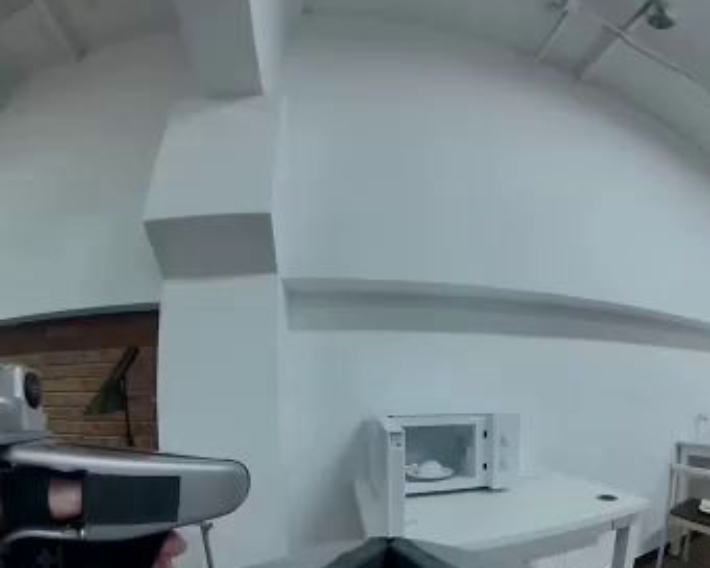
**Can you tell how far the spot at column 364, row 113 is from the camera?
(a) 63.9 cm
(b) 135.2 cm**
b

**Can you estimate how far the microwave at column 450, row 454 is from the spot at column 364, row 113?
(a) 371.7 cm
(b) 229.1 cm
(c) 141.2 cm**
c

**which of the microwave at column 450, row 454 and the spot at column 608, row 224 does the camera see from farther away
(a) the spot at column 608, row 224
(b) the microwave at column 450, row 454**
a

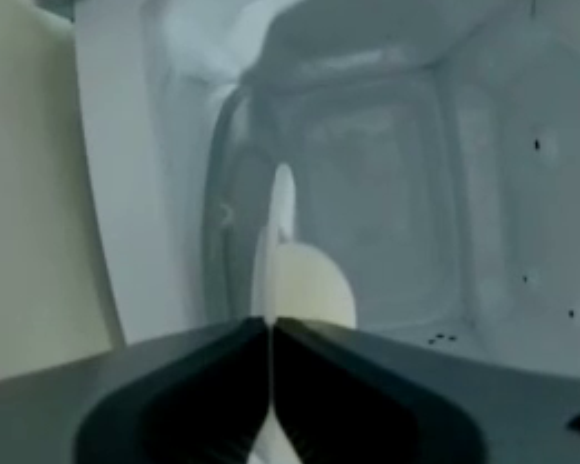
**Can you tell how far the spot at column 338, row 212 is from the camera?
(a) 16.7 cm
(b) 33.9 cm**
b

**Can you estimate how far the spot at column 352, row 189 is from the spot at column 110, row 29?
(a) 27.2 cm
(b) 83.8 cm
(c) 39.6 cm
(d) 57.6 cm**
a

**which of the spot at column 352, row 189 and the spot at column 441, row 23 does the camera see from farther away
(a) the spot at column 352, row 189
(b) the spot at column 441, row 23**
a

